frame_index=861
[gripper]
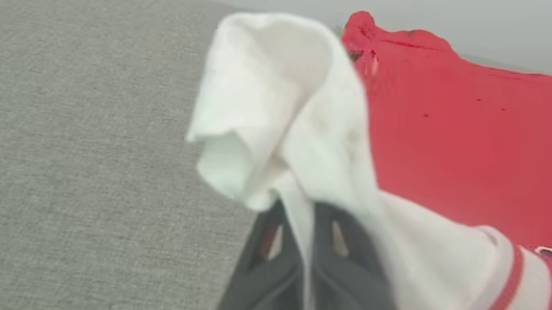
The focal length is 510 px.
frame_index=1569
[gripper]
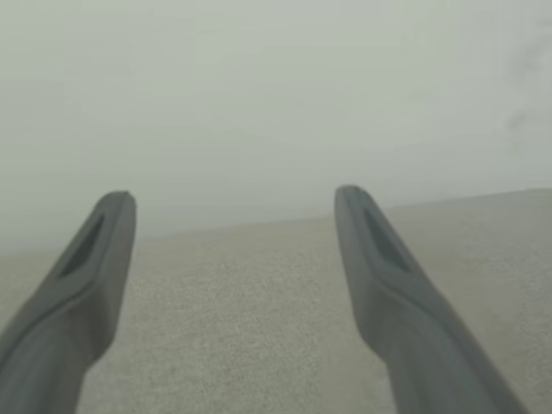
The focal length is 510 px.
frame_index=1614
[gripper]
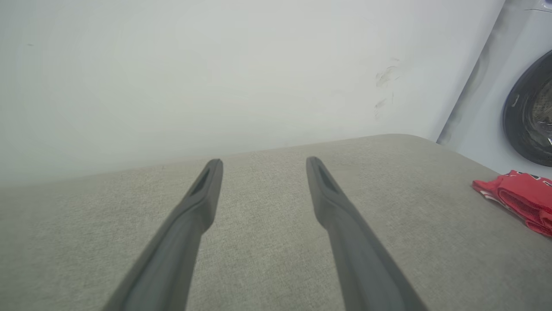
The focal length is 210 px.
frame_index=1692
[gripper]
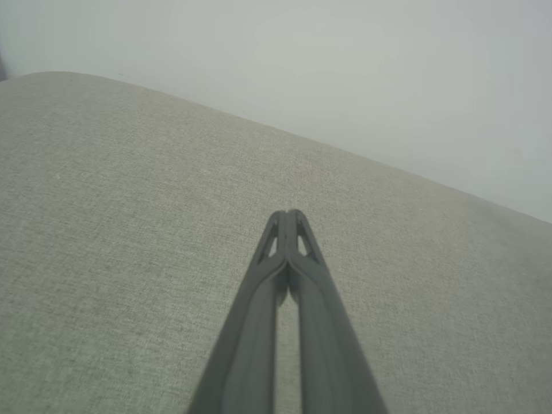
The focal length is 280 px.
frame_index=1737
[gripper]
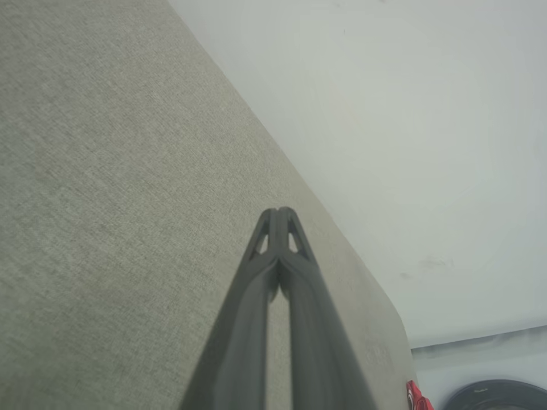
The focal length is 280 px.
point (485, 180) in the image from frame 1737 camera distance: 0.644 m
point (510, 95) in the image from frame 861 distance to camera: 0.379 m
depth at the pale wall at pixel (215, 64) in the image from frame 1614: 0.451 m
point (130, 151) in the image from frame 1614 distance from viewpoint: 0.460 m
